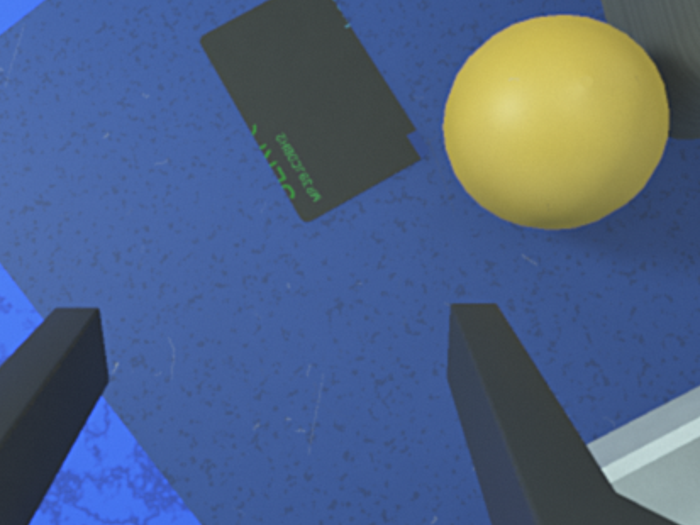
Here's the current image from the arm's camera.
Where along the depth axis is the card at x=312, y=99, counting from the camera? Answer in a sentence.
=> In camera coordinates, the card at x=312, y=99 has a depth of 250mm.
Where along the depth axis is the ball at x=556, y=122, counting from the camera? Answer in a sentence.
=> In camera coordinates, the ball at x=556, y=122 has a depth of 182mm.
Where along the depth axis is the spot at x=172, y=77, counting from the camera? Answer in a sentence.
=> In camera coordinates, the spot at x=172, y=77 has a depth of 253mm.
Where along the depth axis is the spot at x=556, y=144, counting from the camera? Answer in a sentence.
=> In camera coordinates, the spot at x=556, y=144 has a depth of 184mm.
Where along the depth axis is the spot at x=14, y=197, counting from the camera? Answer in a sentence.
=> In camera coordinates, the spot at x=14, y=197 has a depth of 246mm.
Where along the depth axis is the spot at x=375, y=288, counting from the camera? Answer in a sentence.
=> In camera coordinates, the spot at x=375, y=288 has a depth of 240mm.
